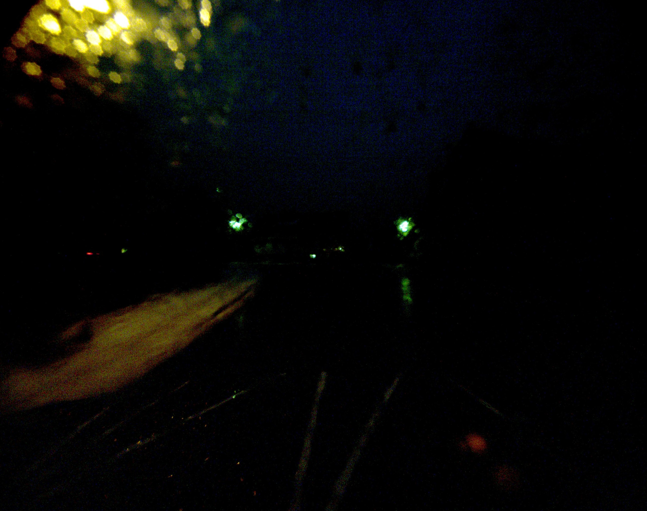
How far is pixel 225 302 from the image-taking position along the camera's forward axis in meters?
7.55

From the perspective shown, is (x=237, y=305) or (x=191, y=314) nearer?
(x=191, y=314)

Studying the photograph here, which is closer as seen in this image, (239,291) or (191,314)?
(191,314)

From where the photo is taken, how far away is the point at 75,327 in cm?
502

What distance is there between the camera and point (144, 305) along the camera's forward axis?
6.83m

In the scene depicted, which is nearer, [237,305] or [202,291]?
[237,305]

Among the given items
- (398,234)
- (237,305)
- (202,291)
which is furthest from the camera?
(398,234)

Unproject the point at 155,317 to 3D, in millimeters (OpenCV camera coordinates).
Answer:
(-4254, 1481, 5708)

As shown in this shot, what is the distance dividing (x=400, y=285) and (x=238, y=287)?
25.5ft

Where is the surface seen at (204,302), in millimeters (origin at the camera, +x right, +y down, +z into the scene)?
(-3885, 1420, 7328)

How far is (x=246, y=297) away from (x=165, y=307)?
282cm

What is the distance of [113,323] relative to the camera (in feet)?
17.0

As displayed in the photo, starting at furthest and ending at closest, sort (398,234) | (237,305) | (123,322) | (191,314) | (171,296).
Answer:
(398,234), (171,296), (237,305), (191,314), (123,322)

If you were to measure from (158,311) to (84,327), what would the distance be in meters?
1.39

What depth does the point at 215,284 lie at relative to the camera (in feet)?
36.8

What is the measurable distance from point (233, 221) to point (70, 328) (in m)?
44.4

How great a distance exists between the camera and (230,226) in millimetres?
42468

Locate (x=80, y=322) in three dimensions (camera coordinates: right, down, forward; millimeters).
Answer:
(-5430, 1446, 5060)

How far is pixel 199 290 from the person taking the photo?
898 centimetres

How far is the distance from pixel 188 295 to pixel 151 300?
126cm

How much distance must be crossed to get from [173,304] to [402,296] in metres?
7.52

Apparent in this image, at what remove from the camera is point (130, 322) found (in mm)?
5254

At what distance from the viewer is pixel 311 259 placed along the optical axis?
39114 mm
